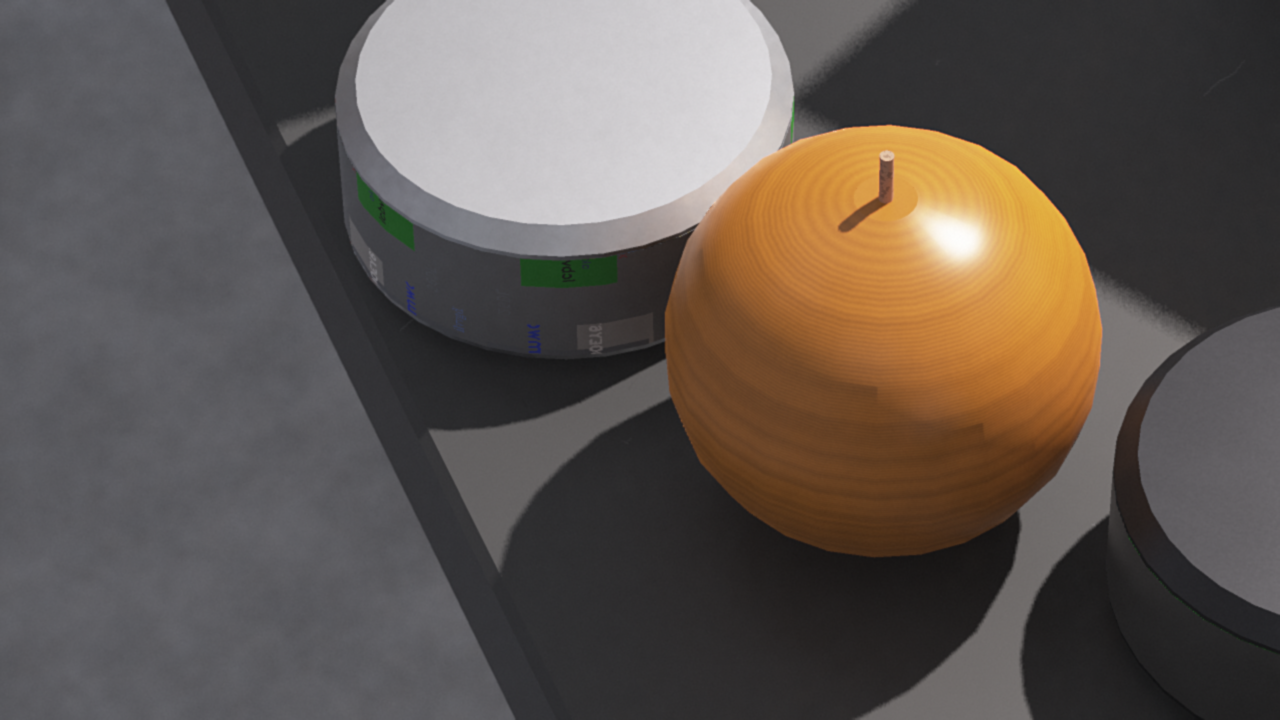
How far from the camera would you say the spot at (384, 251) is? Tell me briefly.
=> From the viewpoint of this photo, the spot at (384, 251) is 97.2 cm away.
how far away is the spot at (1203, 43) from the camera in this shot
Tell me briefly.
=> The spot at (1203, 43) lies at roughly 103.0 cm from the camera.
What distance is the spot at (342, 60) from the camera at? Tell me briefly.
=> From the lens, the spot at (342, 60) is about 103.1 cm away.
